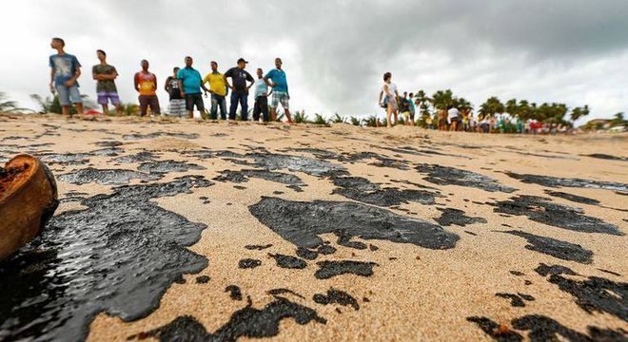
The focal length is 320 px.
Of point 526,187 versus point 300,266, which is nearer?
point 300,266

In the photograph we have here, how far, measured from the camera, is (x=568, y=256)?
1.31 meters

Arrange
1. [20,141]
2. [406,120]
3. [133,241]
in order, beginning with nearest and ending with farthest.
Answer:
1. [133,241]
2. [20,141]
3. [406,120]

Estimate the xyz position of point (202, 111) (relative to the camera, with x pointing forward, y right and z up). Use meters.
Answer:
(6.97, -2.40, 1.28)

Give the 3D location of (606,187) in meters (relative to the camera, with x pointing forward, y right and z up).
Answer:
(2.83, 2.55, -0.15)

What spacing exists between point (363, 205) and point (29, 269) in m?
1.47

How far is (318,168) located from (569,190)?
206 cm

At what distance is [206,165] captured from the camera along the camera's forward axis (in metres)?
2.57

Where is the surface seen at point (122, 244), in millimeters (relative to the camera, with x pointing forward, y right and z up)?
(1226, -725, -279)

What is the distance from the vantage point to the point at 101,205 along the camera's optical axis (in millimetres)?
1601

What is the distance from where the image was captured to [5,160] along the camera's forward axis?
8.15 feet

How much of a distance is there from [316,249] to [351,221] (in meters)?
0.37

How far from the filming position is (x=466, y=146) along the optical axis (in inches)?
233

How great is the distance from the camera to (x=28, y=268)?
101 centimetres

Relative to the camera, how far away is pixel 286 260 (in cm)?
118

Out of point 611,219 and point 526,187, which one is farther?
point 526,187

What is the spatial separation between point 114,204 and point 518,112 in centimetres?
5254

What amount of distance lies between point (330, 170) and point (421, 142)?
3917 millimetres

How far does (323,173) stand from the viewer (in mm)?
2703

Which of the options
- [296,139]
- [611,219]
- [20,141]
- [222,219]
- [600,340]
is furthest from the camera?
[296,139]

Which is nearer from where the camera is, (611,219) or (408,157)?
(611,219)

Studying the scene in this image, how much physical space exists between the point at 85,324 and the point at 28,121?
561cm

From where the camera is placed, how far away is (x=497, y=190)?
2.50 m
